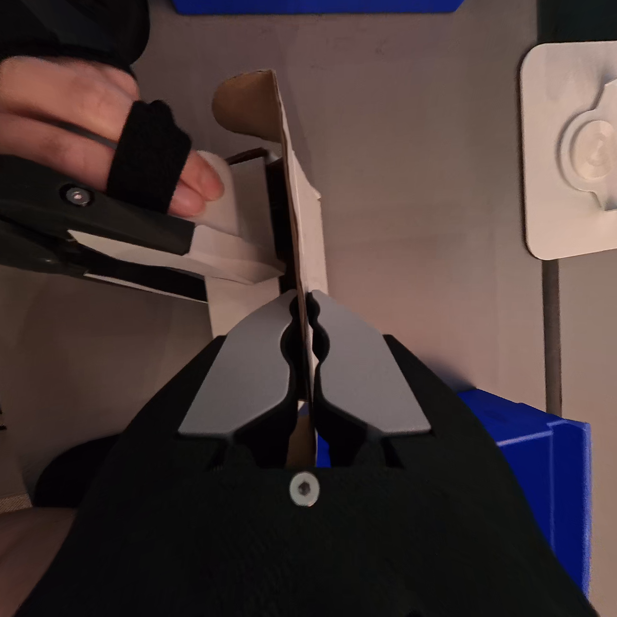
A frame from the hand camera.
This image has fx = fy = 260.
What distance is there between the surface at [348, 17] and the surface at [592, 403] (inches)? 21.0
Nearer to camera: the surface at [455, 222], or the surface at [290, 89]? surface at [290, 89]
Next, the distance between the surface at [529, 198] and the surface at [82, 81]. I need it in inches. 15.3
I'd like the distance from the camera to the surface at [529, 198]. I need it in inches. 11.5
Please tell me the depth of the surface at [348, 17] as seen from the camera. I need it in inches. 9.6
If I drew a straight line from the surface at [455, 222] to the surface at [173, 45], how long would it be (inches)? 12.5
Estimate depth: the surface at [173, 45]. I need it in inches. 8.9
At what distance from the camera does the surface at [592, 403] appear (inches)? 13.5
